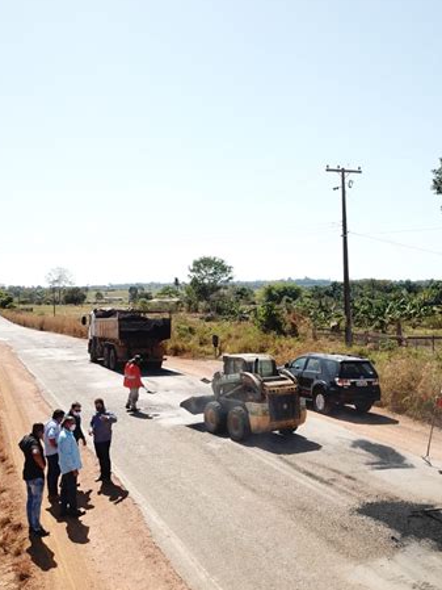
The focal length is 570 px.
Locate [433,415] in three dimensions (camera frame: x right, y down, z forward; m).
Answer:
(5.95, 3.39, 15.69)

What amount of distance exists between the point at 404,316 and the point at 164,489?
34.5 metres

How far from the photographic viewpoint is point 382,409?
17.8m

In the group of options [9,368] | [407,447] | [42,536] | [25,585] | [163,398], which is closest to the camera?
[25,585]

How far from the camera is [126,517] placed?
31.9 ft

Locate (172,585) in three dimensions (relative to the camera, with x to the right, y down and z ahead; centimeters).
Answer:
(-63, 376, 741)

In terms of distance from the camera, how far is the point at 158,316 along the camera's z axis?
2924 cm

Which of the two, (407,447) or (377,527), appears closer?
(377,527)

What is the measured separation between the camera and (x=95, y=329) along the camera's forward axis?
2992 centimetres

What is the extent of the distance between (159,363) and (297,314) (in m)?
11.5

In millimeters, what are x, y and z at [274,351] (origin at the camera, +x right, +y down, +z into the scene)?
(2644, 2786, 27886)

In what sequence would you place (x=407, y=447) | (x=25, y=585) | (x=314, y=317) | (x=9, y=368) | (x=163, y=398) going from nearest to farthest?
1. (x=25, y=585)
2. (x=407, y=447)
3. (x=163, y=398)
4. (x=9, y=368)
5. (x=314, y=317)

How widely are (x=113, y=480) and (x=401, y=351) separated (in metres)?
13.4

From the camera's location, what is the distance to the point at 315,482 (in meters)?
11.0

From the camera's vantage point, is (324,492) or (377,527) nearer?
(377,527)

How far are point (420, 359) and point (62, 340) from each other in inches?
1287

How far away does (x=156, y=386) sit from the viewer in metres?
22.2

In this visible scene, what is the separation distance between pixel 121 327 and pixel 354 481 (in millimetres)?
16915

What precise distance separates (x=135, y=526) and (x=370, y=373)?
9.41 m

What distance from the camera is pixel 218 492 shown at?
10625 millimetres

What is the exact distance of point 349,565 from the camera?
7.78m

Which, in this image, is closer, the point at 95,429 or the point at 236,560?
the point at 236,560

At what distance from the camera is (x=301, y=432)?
1486cm
